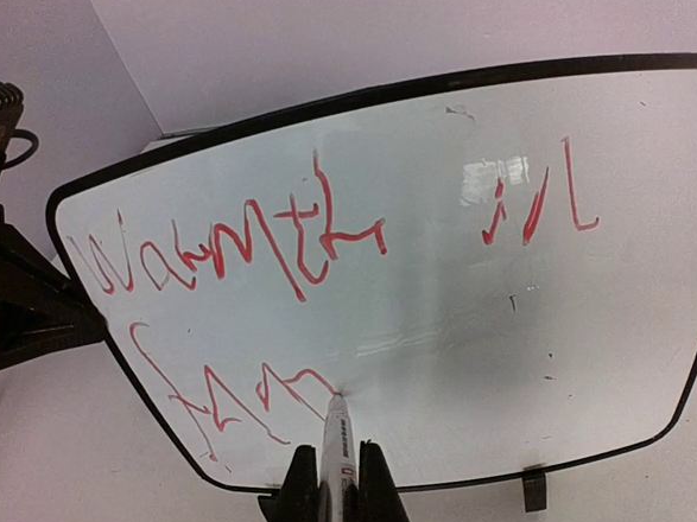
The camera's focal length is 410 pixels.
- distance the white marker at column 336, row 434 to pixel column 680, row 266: 15.1 cm.
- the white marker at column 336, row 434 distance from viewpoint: 11.8 cm.
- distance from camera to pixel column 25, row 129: 46.7 cm.
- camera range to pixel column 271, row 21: 49.4 cm.
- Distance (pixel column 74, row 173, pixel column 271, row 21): 40.7 cm.
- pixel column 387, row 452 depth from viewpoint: 19.8 cm.
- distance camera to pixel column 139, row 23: 53.8 cm.
